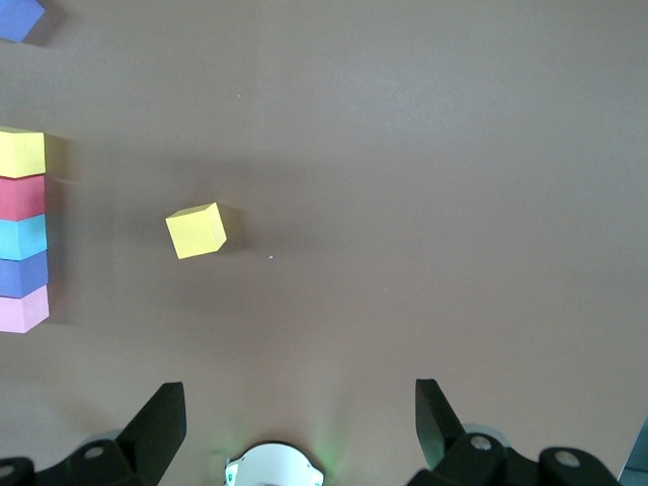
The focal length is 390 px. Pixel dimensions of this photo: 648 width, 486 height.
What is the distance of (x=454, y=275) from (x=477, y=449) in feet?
1.86

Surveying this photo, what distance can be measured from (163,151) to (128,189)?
0.279ft

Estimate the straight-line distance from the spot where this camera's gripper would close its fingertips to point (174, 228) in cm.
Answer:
45.3

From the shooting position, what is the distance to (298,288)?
65.0cm

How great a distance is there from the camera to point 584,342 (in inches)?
26.77

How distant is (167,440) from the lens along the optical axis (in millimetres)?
132

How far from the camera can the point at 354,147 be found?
0.58 metres

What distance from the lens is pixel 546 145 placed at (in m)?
0.58

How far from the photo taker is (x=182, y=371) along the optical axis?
69.9 cm

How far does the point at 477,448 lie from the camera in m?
0.10

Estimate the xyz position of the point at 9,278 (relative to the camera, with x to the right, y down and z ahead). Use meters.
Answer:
(-0.476, 0.052, 0.583)

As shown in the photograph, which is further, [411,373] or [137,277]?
[411,373]

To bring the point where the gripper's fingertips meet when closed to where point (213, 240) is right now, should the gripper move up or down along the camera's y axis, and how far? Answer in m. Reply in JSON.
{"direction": "up", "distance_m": 0.066}

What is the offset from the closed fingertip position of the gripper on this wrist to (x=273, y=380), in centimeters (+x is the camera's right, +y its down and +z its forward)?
(-8.3, 18.4, 54.0)

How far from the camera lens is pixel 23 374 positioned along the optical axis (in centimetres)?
70.2

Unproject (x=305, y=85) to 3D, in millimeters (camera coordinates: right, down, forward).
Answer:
(-30, -228, 559)

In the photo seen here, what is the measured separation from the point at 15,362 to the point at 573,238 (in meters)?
0.98

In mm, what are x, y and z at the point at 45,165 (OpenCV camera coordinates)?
(-430, -121, 593)

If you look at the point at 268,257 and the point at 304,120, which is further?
the point at 268,257

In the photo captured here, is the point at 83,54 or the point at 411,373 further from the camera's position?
the point at 411,373

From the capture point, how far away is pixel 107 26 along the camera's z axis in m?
0.54

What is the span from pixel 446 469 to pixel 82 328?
2.433 ft

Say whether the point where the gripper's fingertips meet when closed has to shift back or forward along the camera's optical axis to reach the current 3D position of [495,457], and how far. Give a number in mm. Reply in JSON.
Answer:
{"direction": "back", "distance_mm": 65}

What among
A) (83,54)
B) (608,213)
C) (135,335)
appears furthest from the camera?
(135,335)

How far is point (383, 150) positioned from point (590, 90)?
1.012 feet

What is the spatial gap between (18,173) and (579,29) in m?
0.80

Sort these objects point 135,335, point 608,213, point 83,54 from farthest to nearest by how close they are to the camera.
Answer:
point 135,335, point 608,213, point 83,54
